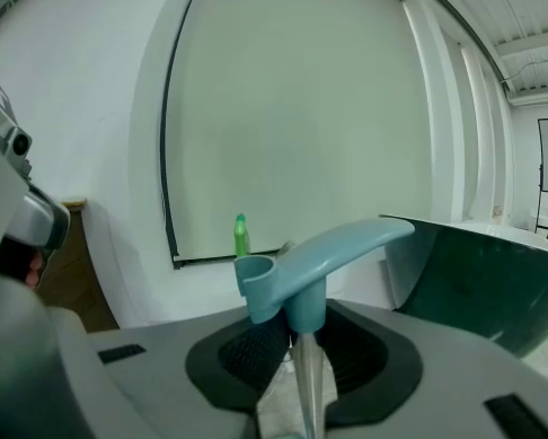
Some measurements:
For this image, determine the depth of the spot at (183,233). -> 72.5 centimeters
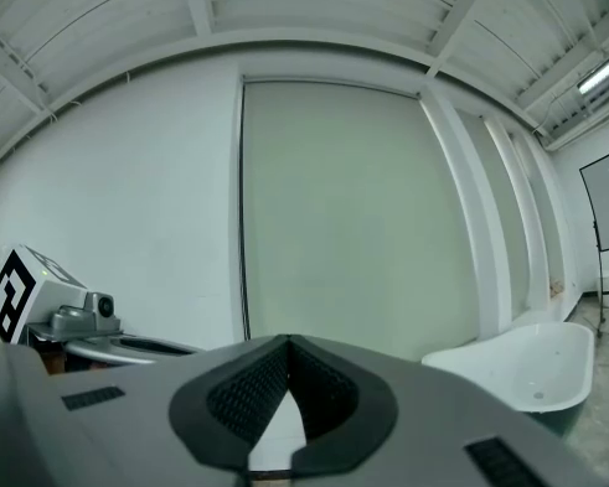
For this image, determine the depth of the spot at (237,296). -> 85.6 centimeters
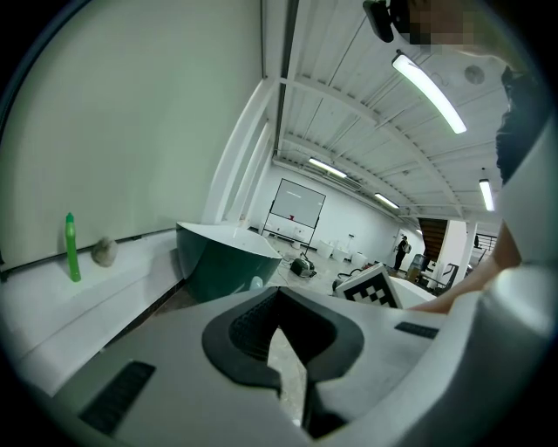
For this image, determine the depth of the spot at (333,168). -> 341.3 centimeters
